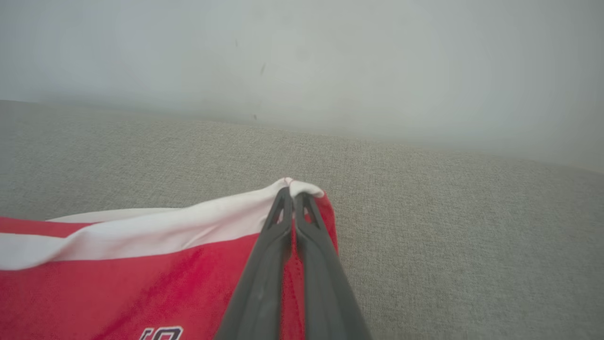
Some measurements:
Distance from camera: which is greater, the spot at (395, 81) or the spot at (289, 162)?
The spot at (395, 81).
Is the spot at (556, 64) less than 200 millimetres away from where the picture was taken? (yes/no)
No.
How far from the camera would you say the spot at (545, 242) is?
174 millimetres.
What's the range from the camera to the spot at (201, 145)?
250 millimetres.
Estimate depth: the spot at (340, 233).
179 millimetres.
